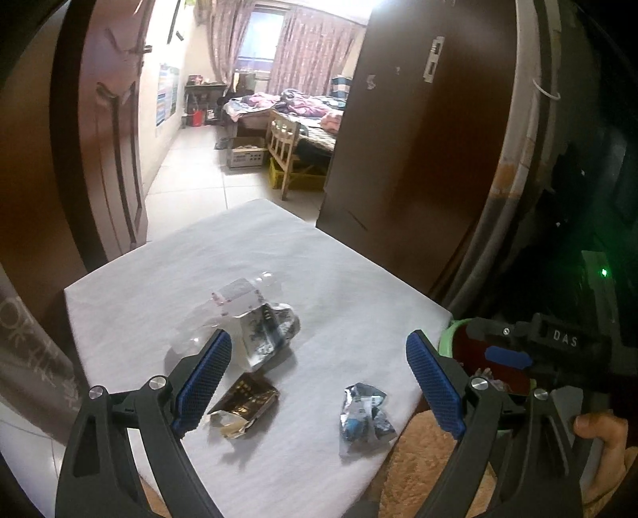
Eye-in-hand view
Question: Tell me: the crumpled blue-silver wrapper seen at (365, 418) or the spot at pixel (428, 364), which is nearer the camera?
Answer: the spot at pixel (428, 364)

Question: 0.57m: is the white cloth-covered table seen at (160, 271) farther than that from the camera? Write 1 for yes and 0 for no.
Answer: 0

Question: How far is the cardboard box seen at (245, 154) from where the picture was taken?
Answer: about 1.773m

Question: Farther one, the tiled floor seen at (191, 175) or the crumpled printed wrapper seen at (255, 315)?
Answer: the tiled floor

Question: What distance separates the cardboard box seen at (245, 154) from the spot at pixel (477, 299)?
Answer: about 1.907m

